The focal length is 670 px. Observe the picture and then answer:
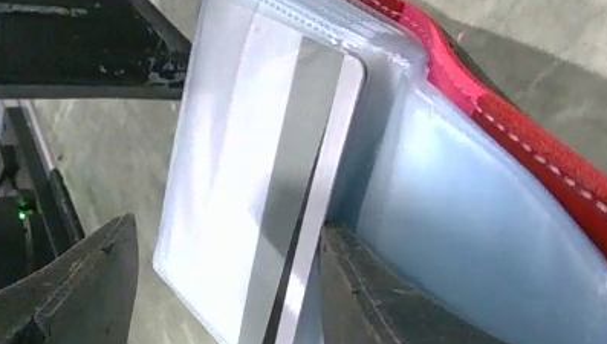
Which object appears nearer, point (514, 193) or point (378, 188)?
point (514, 193)

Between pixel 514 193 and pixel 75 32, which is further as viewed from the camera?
pixel 75 32

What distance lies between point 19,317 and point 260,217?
77 mm

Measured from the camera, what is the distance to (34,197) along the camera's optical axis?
372 millimetres

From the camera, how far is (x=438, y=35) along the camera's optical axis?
134mm

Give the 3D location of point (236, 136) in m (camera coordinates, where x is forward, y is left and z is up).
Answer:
(0.160, 0.017, 0.009)

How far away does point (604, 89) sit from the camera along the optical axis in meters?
0.113

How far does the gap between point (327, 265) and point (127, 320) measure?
0.144ft

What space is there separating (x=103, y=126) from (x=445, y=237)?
0.222 metres

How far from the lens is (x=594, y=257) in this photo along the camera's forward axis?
105 millimetres

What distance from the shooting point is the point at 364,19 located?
141 millimetres

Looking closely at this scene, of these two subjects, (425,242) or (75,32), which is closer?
(425,242)

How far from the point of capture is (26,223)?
358mm

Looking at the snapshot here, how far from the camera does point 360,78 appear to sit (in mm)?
130

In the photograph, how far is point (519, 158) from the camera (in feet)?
0.382

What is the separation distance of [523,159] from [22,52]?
13.1 cm

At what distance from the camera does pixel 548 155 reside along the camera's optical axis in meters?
0.114

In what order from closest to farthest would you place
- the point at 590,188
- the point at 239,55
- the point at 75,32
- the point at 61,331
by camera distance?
the point at 61,331
the point at 590,188
the point at 239,55
the point at 75,32

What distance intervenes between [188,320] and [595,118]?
6.74 inches

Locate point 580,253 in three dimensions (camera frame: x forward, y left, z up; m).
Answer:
(0.106, -0.042, -0.012)

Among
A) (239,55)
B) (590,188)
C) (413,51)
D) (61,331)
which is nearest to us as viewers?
(61,331)

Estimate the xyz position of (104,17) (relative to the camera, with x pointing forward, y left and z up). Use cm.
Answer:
(18.0, 5.6, 4.3)

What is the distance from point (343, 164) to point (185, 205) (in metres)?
0.061
